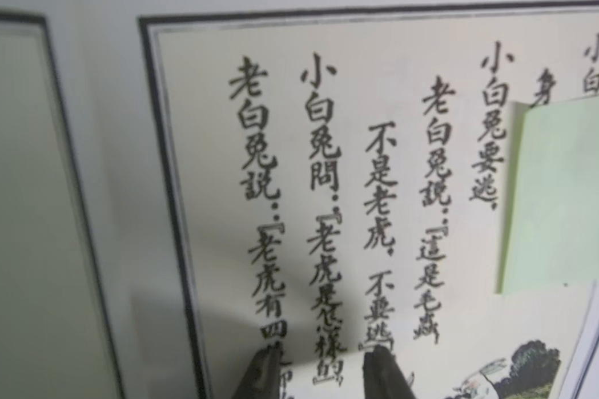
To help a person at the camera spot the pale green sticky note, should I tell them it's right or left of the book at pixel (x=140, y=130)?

right

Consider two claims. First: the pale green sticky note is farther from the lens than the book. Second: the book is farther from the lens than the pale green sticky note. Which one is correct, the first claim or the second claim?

the first claim

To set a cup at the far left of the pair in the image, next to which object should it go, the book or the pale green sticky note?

the book

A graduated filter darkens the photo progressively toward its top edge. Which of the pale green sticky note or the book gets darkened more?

the book

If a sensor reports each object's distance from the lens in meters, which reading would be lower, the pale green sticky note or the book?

the book

